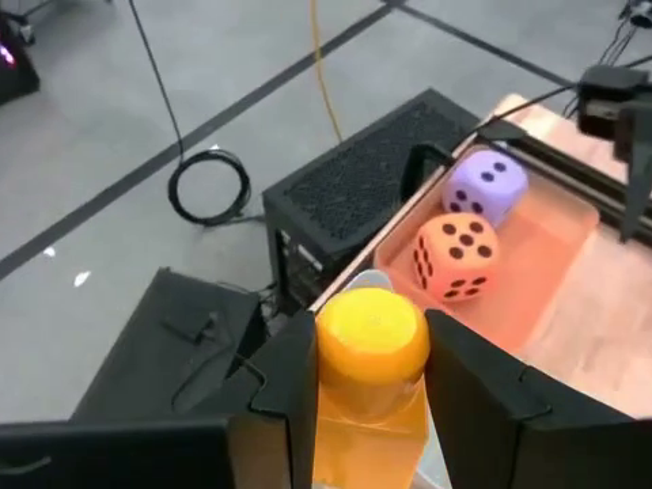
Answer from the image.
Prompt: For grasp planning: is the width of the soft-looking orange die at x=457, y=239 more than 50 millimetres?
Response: yes

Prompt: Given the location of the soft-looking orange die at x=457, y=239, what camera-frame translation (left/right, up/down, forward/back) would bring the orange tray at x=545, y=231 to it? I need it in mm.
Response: left by 158 millimetres / down by 14 millimetres / back by 118 millimetres

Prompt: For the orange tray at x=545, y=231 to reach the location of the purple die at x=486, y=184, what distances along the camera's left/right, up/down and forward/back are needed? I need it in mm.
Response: left by 105 millimetres / up by 56 millimetres / back by 65 millimetres

